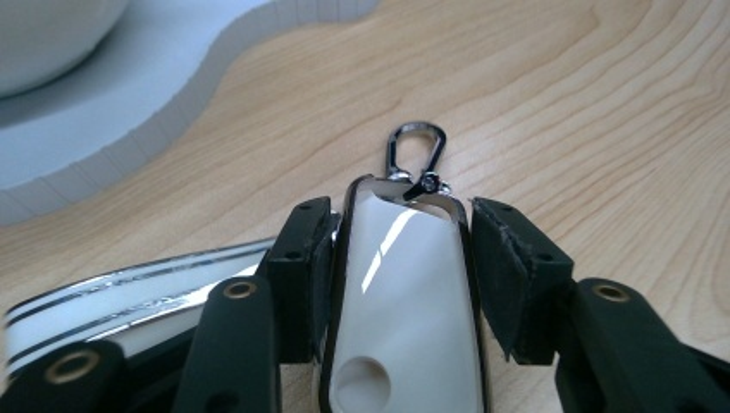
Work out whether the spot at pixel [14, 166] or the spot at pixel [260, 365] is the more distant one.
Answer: The spot at pixel [14, 166]
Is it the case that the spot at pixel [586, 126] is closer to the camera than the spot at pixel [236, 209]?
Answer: No
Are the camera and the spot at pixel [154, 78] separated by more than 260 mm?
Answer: No
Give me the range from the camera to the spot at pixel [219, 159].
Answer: 140 mm
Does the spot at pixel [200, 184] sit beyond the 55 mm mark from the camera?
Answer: Yes
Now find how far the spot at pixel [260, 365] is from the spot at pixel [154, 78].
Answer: 133 mm
